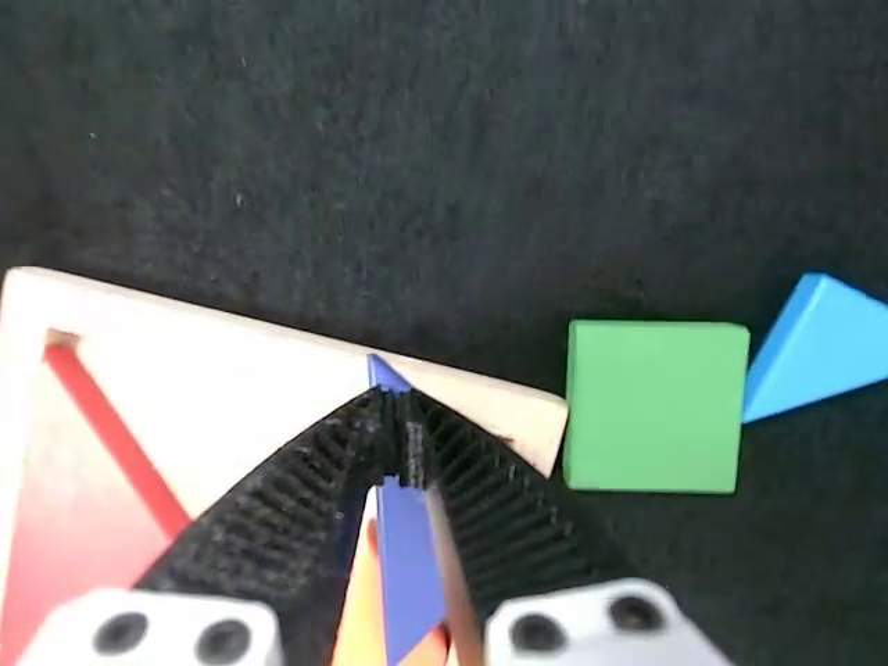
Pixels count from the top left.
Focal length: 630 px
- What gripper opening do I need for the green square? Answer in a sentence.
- Side to side, the width of the green square is about 36 mm.
